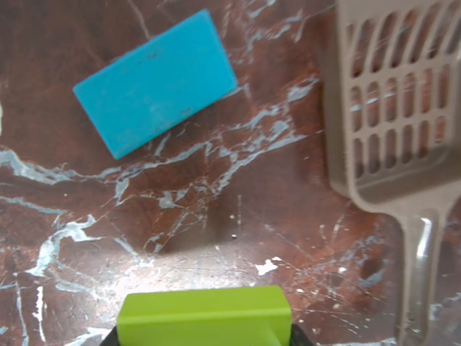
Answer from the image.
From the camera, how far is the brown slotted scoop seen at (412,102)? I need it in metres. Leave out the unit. 0.130
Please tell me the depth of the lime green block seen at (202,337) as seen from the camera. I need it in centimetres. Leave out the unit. 8.2
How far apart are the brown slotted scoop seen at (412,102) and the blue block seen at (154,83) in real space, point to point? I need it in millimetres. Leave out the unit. 139
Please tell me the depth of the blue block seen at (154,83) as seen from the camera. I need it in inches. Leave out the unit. 3.8
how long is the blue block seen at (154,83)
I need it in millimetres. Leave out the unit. 61
